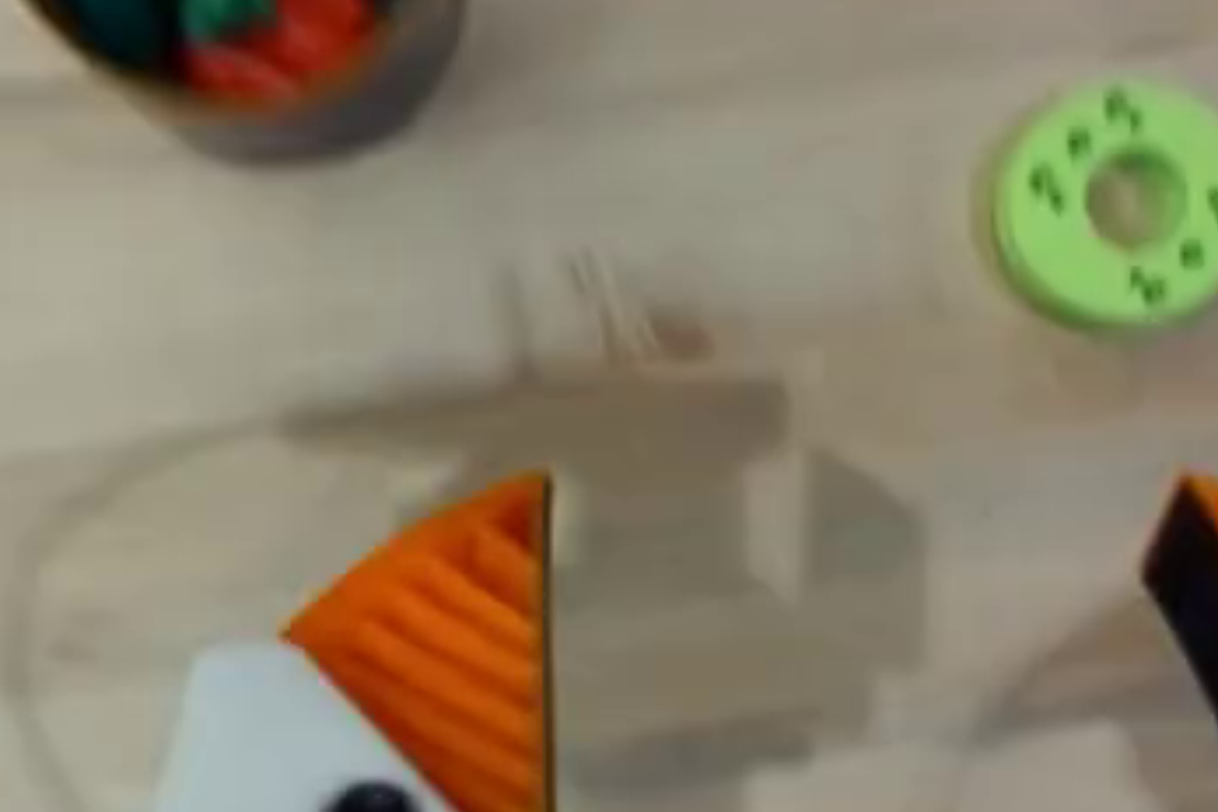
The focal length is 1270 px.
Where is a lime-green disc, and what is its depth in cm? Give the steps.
Pixel: (1128, 134)
Edges: (1125, 82), (1125, 330)
Apparent span = 330 - 82 = 248 px
Real span: about 9.5 cm
Distance = focal length * real span / apparent span = 1270 * 9.5 / 248 = 48.6 cm
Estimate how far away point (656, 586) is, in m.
0.48
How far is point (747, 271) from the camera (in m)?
0.50
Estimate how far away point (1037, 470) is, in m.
0.49
